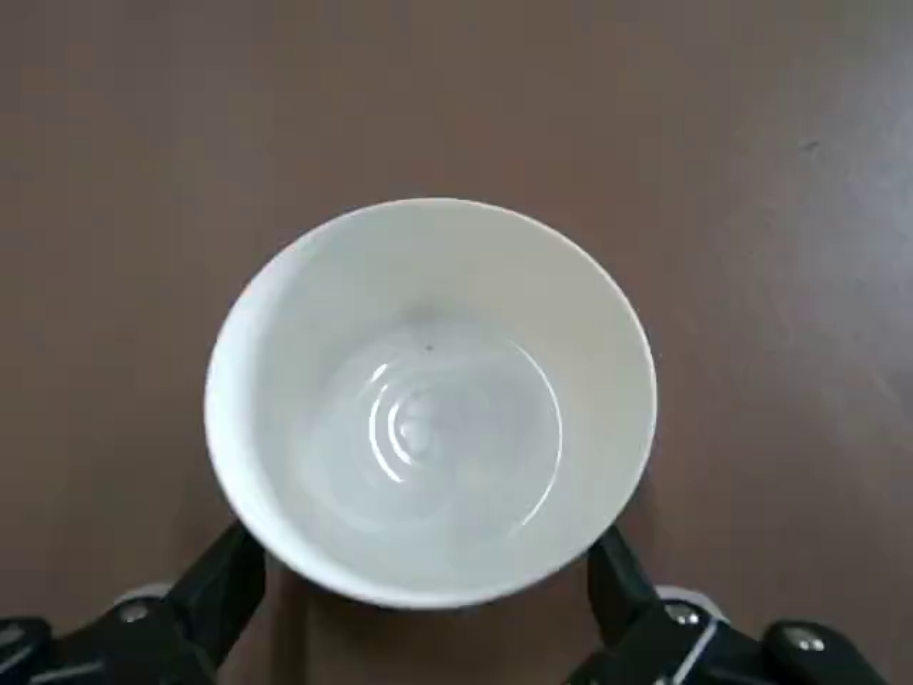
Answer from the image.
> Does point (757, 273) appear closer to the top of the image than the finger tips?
Yes.
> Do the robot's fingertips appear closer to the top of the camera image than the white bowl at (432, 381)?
No.
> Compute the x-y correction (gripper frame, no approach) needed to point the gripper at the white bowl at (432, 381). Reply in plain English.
To center the white bowl at (432, 381) on the tool axis, the gripper moves 0.001 metres left and 0.035 metres up.
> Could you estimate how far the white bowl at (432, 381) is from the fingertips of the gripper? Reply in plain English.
From the fingertips, the distance to the white bowl at (432, 381) comes to 0.053 metres.
